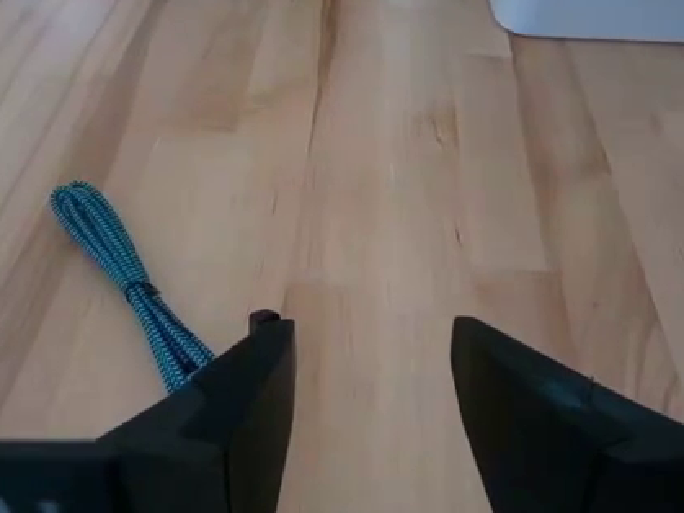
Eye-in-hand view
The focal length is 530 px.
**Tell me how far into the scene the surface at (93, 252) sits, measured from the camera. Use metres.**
0.26 metres

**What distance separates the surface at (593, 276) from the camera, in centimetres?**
28 centimetres

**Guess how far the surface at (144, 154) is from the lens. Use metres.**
0.31 metres

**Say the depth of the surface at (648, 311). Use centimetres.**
27 centimetres

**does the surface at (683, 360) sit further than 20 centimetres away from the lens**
yes

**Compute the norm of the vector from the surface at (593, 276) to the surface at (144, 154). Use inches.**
10 inches

